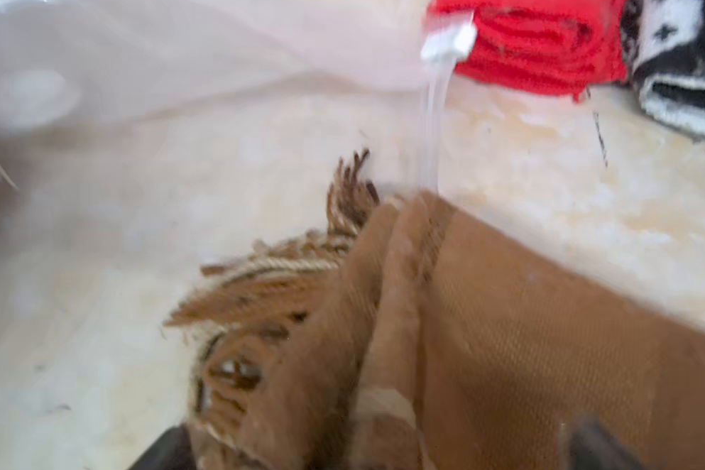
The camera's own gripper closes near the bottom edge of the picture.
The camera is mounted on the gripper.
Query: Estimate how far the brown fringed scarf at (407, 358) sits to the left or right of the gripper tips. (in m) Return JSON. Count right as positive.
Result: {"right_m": 0.009}
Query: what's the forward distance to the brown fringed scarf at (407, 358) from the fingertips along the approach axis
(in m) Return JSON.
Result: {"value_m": 0.052}
